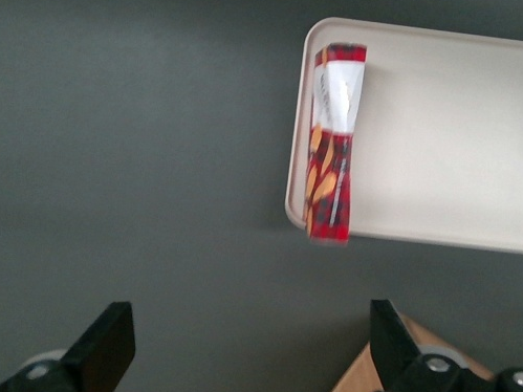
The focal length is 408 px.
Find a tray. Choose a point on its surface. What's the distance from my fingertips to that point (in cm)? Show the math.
Where the fingertips would meet: pixel (248, 304), depth ≈ 16.3 cm
Tray: pixel (465, 149), depth ≈ 52.6 cm
Forward = object depth - fingertip depth = 52.6 - 16.3 = 36.3 cm
Right of the fingertips ≈ 25.4 cm
Down from the fingertips ≈ -8.5 cm
Total distance = sqrt(forward^2 + right^2 + down^2) = sqrt(36.3^2 + 25.4^2 + (-8.5)^2) = 45.1 cm
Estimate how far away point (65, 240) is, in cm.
54.9
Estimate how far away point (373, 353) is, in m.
0.14
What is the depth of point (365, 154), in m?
0.53
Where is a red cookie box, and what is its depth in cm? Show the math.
Location: (333, 158)
Opposite edges: (322, 239), (342, 43)
Size in the image = sqrt((342 - 322)^2 + (239 - 43)^2) = 197 px
Actual size ≈ 20.7 cm
Depth = focal length * actual size / size in the image = 408 * 20.7 / 197 = 42.9 cm
